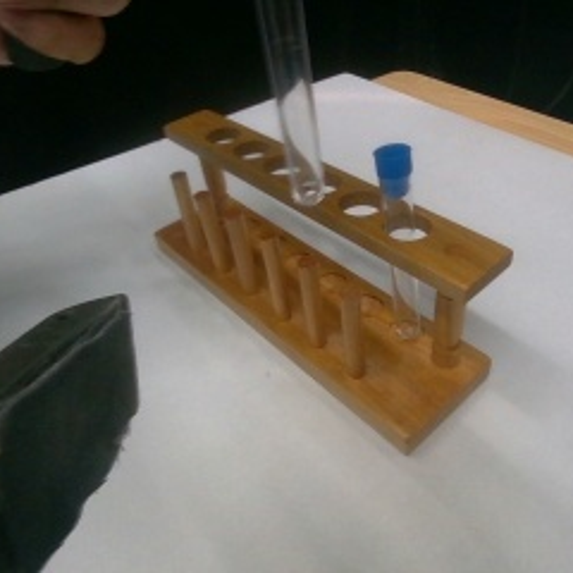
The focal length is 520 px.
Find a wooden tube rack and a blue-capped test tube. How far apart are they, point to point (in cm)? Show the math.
Wooden tube rack: at (404, 380), depth ≈ 26.2 cm
Blue-capped test tube: at (392, 156), depth ≈ 21.8 cm
Offset across the image ≈ 10.3 cm
Depth offset = 26.2 − 21.8 = 4.4 cm
Total distance = √(offset across the image² + depth offset²) = √(10.3² + 4.4²) = 11.2 cm
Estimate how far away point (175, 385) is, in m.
0.287
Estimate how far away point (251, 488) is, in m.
0.240
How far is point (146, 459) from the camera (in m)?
0.254
